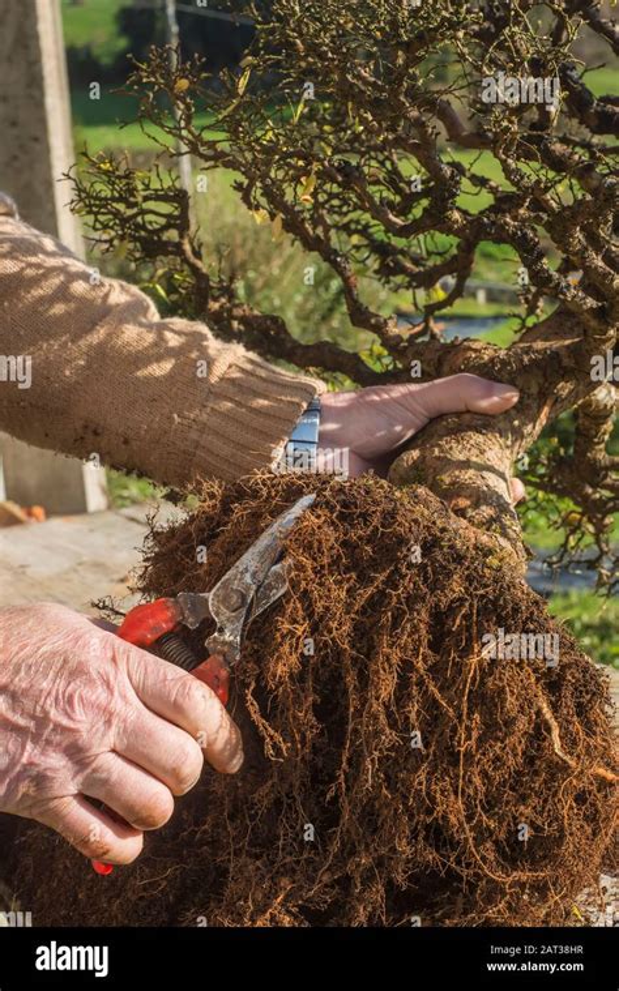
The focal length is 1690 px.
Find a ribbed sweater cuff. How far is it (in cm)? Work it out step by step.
Location: (247, 418)
Endpoints: (191, 477), (291, 372)
Span in the image = sqrt((291 - 191)^2 + (477 - 372)^2) = 145 px
True span ≈ 7.7 cm
Distance = focal length * true span / span in the image = 1690 * 7.7 / 145 = 89.7 cm
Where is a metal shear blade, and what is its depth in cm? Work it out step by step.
Location: (251, 584)
Endpoints: (213, 653), (311, 494)
Span in the image = sqrt((311 - 213)^2 + (653 - 494)^2) = 187 px
True span ≈ 8.1 cm
Distance = focal length * true span / span in the image = 1690 * 8.1 / 187 = 73.2 cm
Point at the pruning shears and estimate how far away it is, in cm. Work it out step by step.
Location: (217, 606)
Endpoints: (92, 862), (314, 494)
Span in the image = sqrt((314 - 92)^2 + (862 - 494)^2) = 430 px
True span ≈ 18.7 cm
Distance = focal length * true span / span in the image = 1690 * 18.7 / 430 = 73.5 cm
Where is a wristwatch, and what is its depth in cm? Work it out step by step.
Location: (304, 440)
Endpoints: (297, 470), (316, 396)
Span in the image = sqrt((316 - 297)^2 + (470 - 396)^2) = 76 px
True span ≈ 4.1 cm
Distance = focal length * true span / span in the image = 1690 * 4.1 / 76 = 91.2 cm
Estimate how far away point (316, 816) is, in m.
0.74
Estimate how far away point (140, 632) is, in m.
0.74
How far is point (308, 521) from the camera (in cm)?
73.0
